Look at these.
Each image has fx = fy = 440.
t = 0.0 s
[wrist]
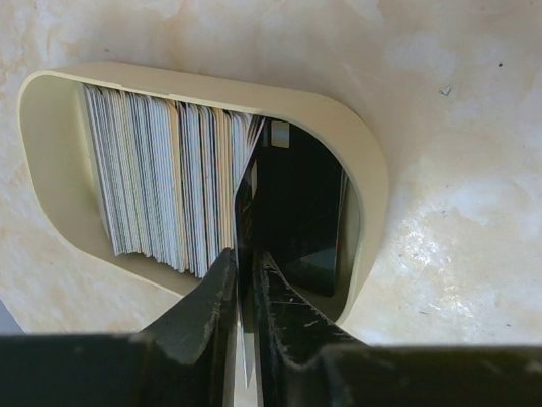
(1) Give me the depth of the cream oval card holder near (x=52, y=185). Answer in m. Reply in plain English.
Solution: 0.241m, roughly.
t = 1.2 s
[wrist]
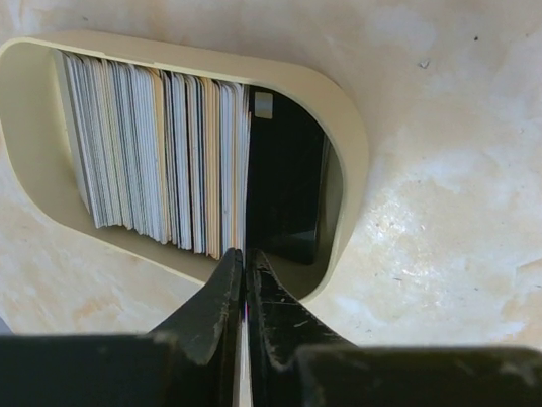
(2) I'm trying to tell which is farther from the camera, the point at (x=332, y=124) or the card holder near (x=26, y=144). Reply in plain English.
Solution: I think the card holder near (x=26, y=144).
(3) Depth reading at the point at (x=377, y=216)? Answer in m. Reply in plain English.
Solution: Close to 0.200m.
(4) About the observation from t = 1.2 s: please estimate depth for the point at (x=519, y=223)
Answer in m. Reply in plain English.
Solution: Its depth is about 0.175m.
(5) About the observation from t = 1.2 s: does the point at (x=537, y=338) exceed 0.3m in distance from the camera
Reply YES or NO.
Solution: NO.
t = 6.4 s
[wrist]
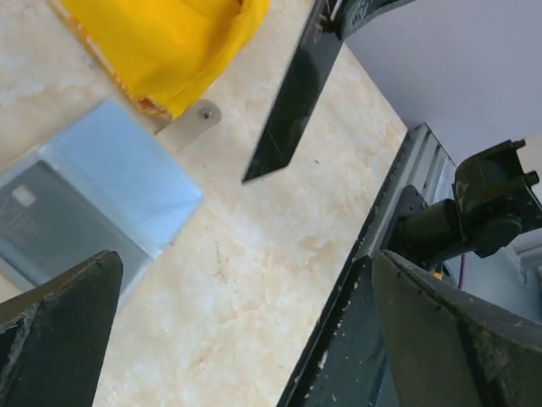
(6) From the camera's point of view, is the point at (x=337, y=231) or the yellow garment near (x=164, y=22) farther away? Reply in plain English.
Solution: The point at (x=337, y=231), by depth.
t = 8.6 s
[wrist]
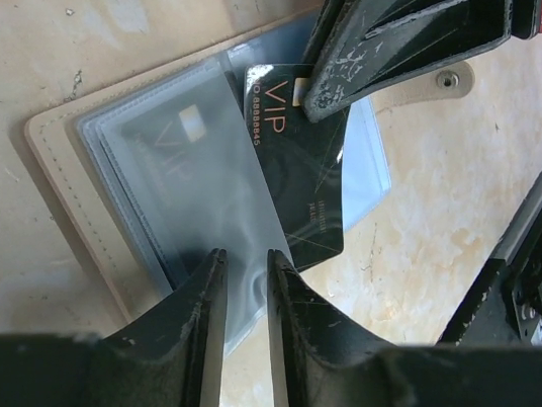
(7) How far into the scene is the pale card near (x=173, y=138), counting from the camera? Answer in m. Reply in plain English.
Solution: 0.141m or so.
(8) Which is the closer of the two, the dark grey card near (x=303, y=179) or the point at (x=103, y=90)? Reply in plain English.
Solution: Going with the point at (x=103, y=90).
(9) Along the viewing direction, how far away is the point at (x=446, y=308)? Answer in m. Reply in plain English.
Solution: Around 0.303m.
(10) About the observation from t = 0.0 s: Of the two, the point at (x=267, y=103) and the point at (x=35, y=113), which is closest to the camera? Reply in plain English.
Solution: That would be the point at (x=267, y=103).
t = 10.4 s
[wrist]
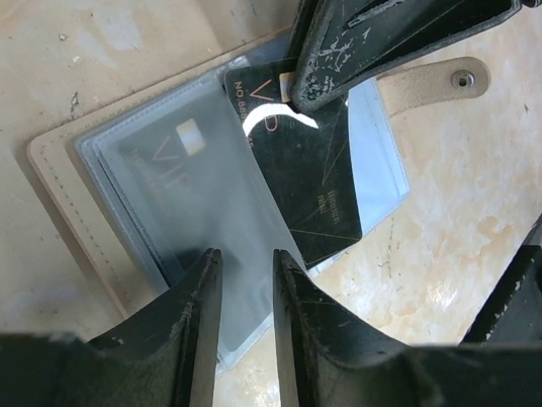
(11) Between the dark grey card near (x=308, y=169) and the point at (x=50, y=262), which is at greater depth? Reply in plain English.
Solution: I'd go with the dark grey card near (x=308, y=169).
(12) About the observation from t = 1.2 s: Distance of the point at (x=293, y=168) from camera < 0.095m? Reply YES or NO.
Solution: NO.
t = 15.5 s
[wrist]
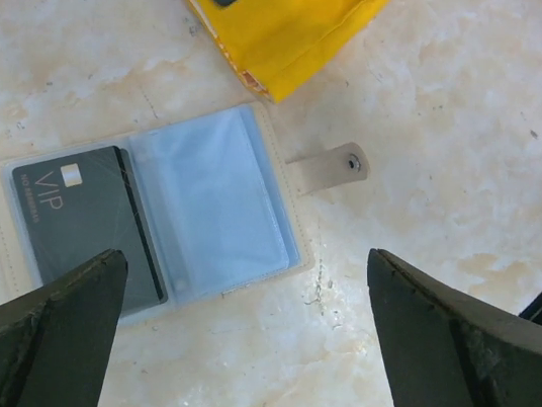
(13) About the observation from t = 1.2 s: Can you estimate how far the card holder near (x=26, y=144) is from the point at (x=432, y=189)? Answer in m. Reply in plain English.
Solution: It's about 0.210m.
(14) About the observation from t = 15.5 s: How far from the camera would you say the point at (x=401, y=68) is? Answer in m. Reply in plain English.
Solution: Approximately 0.297m.
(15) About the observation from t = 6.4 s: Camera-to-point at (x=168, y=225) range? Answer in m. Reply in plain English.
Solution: Approximately 0.288m.
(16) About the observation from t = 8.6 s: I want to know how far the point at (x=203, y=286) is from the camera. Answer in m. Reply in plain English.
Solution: 0.107m from the camera.
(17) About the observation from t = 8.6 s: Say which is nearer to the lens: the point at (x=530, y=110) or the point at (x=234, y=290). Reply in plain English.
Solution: Going with the point at (x=234, y=290).
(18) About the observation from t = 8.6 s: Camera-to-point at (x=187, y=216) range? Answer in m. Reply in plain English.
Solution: Close to 0.145m.
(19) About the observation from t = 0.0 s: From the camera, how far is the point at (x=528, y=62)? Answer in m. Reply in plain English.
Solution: Its depth is about 0.144m.
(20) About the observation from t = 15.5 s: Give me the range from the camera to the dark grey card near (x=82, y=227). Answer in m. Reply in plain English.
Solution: Roughly 0.216m.
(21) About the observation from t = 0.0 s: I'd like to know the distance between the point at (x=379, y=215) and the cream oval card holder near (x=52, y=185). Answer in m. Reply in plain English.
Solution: Roughly 0.181m.
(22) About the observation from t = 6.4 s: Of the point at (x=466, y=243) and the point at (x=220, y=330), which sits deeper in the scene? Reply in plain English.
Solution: Looks like the point at (x=466, y=243).
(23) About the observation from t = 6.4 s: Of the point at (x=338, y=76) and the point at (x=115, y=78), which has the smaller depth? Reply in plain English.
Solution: I'd say the point at (x=115, y=78).
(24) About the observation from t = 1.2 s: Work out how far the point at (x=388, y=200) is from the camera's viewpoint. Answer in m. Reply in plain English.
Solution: Close to 0.194m.
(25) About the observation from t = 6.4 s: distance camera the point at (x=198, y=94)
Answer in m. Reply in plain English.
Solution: Approximately 0.334m.
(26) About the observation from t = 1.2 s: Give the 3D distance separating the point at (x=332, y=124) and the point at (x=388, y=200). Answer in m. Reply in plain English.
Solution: About 0.061m, straight-line.
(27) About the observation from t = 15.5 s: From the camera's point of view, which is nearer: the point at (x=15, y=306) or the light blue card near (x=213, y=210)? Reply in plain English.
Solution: The point at (x=15, y=306) is closest.
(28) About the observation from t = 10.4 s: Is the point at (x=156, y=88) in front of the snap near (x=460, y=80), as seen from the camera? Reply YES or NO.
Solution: YES.
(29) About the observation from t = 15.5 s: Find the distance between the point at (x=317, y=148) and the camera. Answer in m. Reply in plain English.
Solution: Maybe 0.271m.
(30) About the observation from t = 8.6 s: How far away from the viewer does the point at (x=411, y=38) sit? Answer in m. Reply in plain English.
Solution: About 0.169m.
